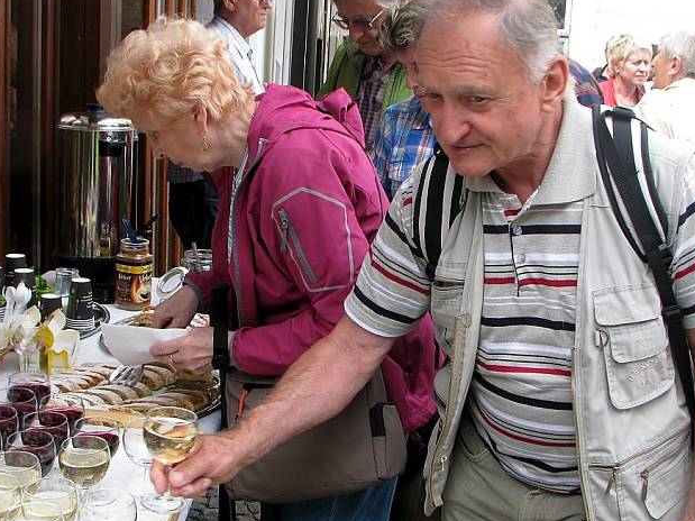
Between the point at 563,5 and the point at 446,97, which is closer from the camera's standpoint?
the point at 446,97

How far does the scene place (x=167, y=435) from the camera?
164cm

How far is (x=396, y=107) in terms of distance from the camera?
360 cm

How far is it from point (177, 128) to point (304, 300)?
1.76 ft

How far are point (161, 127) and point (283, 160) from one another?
437 mm

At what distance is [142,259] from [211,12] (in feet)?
11.9

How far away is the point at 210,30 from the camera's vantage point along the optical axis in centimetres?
227

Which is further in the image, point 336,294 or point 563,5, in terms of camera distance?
point 563,5

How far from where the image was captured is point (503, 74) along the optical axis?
1469 mm

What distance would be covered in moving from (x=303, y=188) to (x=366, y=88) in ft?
8.15

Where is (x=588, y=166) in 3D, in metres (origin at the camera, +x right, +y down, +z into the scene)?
(0.43, -0.17, 1.55)

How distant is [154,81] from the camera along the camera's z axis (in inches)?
81.9

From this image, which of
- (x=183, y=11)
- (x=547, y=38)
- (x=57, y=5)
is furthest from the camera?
(x=183, y=11)

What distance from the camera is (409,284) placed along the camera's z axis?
177 cm

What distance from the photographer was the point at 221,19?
4.82 metres

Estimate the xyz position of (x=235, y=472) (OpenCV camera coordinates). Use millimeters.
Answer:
(-214, 404, 1694)

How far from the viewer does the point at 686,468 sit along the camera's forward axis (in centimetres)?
163

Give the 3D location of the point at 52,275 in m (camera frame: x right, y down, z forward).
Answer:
(-1.06, 0.05, 3.16)

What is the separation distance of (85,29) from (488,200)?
2.80 meters

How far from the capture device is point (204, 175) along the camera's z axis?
4.30 metres

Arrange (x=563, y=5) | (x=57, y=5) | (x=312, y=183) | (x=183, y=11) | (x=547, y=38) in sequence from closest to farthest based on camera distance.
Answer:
(x=547, y=38)
(x=312, y=183)
(x=57, y=5)
(x=183, y=11)
(x=563, y=5)

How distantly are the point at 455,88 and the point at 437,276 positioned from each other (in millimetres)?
385

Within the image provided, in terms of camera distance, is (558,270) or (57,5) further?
(57,5)
